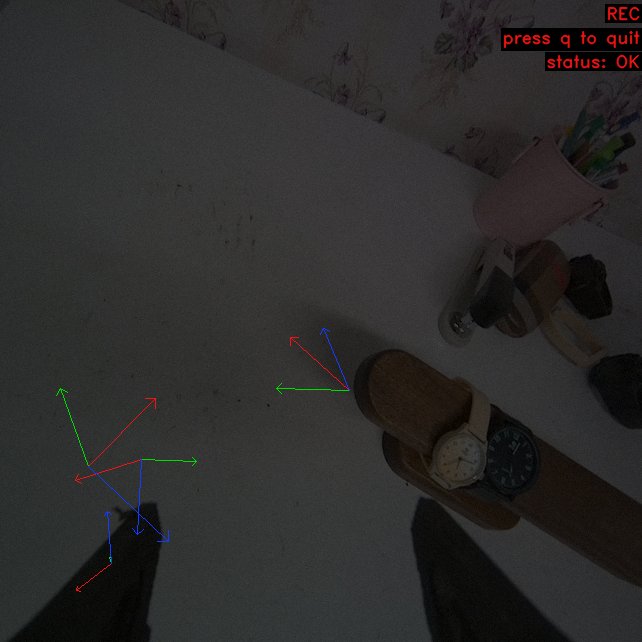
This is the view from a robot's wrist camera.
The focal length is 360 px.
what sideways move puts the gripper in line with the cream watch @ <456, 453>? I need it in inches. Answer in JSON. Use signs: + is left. {"left_in": -4.1}
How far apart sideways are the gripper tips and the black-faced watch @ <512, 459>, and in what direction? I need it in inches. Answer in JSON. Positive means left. {"left_in": -5.7}
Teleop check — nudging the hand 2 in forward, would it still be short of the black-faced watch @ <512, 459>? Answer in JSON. {"result": true}
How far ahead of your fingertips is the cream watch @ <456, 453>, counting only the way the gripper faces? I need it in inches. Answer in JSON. {"result_in": 4.0}
